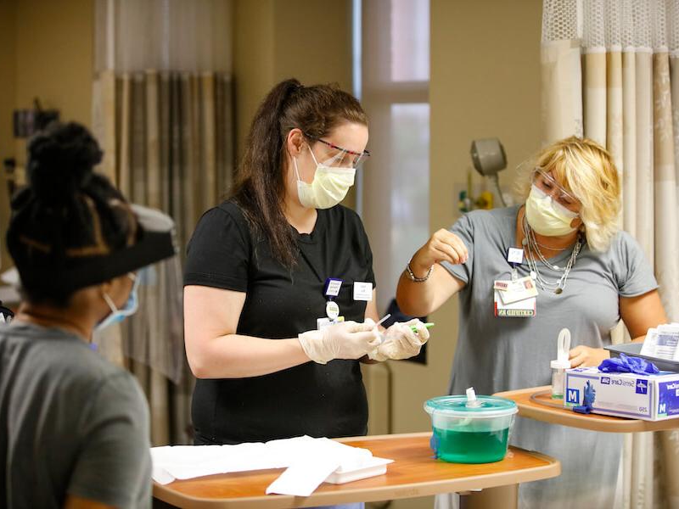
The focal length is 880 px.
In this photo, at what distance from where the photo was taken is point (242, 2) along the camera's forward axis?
4.96 meters

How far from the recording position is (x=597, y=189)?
2527 mm

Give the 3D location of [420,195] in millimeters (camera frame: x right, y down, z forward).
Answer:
(416, -302, 4516)

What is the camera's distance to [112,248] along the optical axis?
126 centimetres

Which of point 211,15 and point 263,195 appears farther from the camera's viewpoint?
point 211,15

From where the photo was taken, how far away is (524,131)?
3.87 m

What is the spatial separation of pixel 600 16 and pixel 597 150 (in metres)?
0.63

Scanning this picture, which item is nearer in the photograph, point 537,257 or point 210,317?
point 210,317

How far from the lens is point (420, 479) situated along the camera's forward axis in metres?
1.74

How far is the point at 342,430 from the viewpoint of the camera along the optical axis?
7.25 feet

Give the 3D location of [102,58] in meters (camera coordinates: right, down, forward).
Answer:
(-1.25, -1.04, 4.67)

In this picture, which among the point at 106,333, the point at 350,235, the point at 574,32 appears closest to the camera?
the point at 350,235

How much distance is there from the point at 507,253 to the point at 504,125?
4.64 feet

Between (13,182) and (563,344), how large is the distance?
15.0ft

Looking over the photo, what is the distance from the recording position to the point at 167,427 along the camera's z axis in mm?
4778

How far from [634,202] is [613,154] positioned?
0.18 m

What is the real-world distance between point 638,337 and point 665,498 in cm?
88

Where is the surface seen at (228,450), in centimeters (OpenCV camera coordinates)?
(-24, 42, 191)

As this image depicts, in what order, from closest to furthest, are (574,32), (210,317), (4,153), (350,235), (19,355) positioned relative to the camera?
(19,355) → (210,317) → (350,235) → (574,32) → (4,153)

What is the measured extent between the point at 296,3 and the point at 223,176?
103 cm

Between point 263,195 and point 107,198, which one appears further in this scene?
point 263,195

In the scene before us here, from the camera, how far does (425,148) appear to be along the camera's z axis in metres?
4.47

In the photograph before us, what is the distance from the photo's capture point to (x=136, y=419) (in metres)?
1.22
